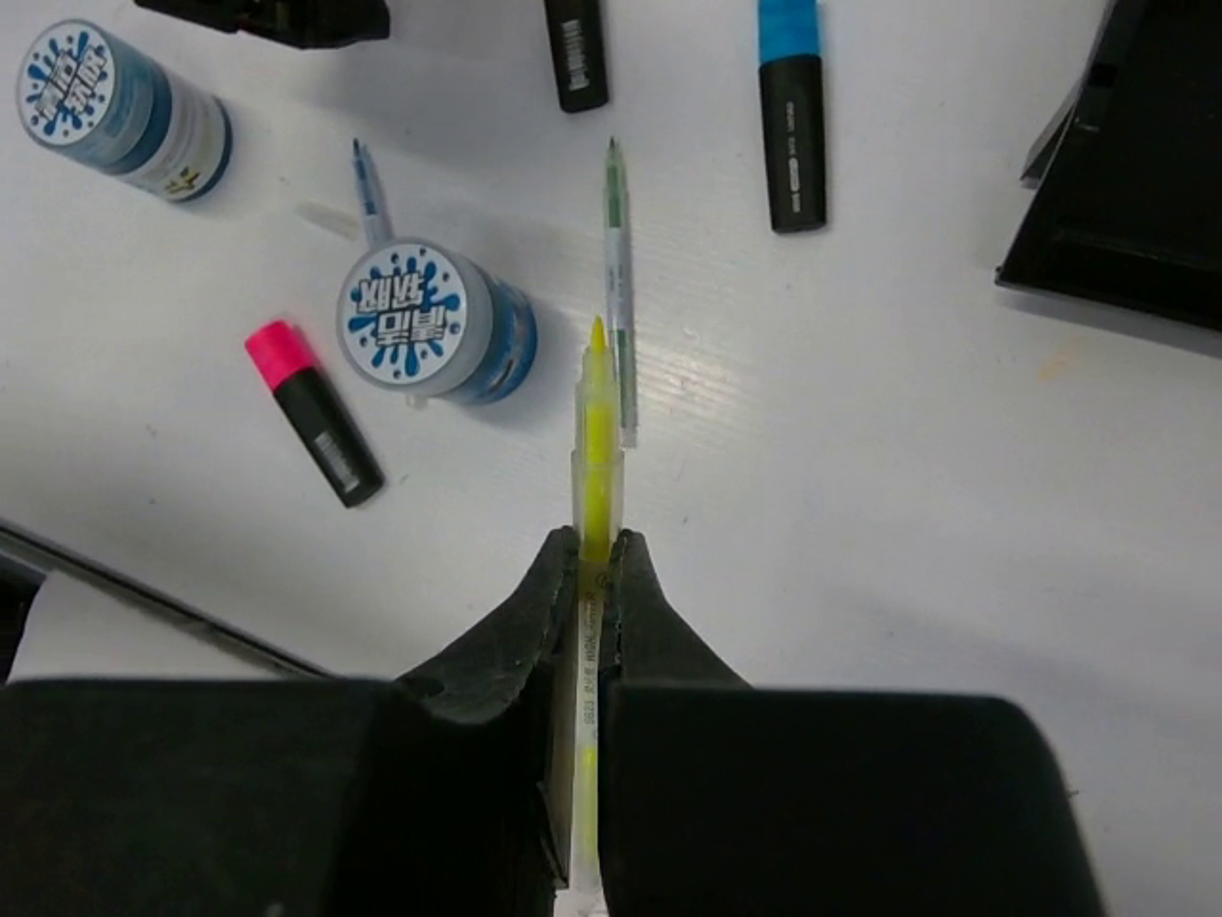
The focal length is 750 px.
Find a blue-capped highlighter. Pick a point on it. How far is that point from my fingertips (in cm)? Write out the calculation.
Where the fingertips would meet: at (597, 549), depth ≈ 14.9 cm
Blue-capped highlighter: at (791, 56), depth ≈ 32.1 cm
Ahead = object depth − fingertip depth = 32.1 − 14.9 = 17.2 cm
Right of the fingertips ≈ 7.7 cm
Down from the fingertips ≈ -19.0 cm
Distance = √(ahead² + right² + down²) = √(17.2² + 7.7² + (-19.0)²) = 26.8 cm
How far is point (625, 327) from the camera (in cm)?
35.1
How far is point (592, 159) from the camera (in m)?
0.359
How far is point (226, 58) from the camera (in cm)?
41.5
